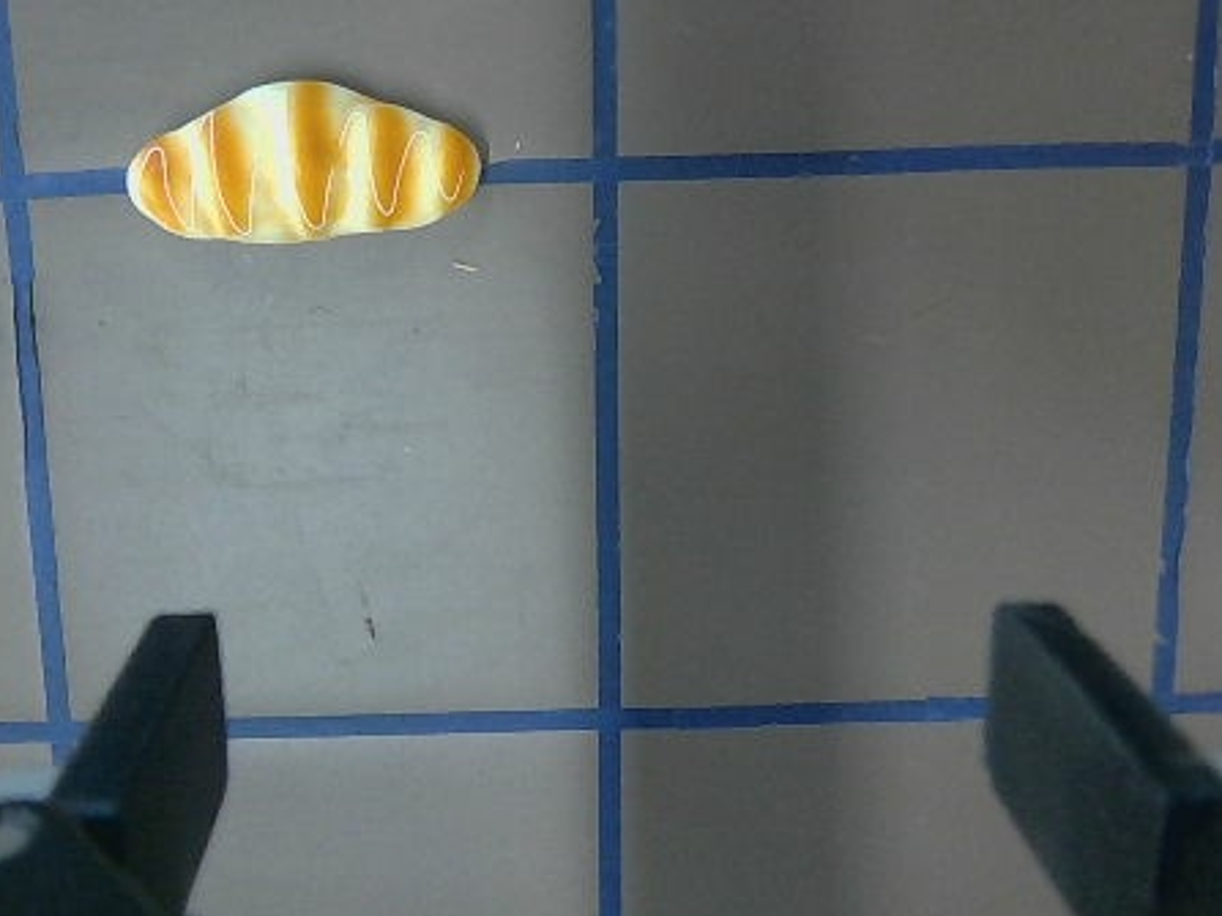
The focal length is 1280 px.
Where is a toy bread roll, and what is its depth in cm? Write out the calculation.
Pixel: (304, 165)
Edge pixels: (132, 161), (479, 161)
Size in pixels = 479 - 132 = 347 px
Physical size ≈ 13.4 cm
Depth = focal length * physical size / size in pixels = 1280 * 13.4 / 347 = 49.4 cm
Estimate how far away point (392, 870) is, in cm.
56.6
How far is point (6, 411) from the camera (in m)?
0.531
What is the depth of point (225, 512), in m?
0.538
